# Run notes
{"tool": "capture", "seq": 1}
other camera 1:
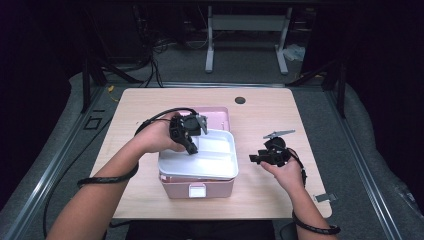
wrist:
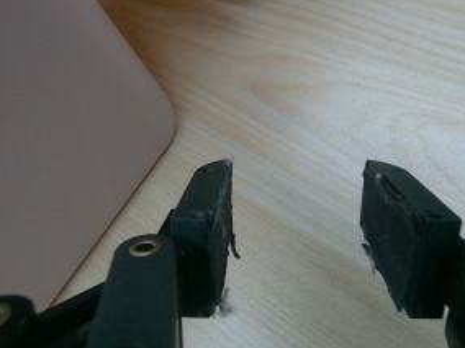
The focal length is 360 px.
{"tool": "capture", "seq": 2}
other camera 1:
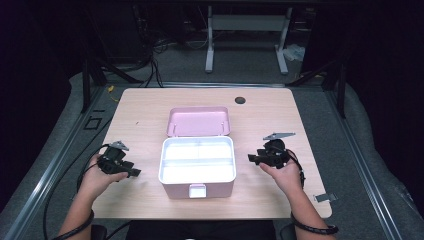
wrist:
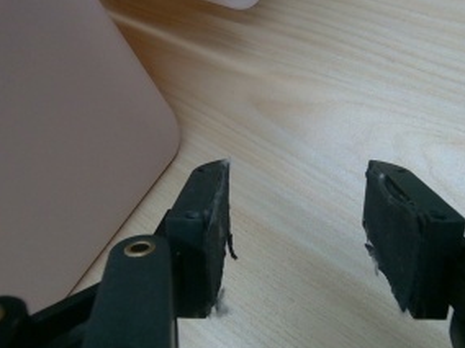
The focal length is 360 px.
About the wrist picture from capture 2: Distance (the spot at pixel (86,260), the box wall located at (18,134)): 6.9 centimetres
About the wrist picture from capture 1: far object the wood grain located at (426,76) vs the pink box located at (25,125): the wood grain
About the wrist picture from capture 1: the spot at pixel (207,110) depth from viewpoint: 19.2 centimetres
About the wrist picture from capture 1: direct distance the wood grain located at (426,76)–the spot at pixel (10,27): 17.0 centimetres
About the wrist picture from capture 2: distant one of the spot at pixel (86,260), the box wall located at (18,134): the spot at pixel (86,260)
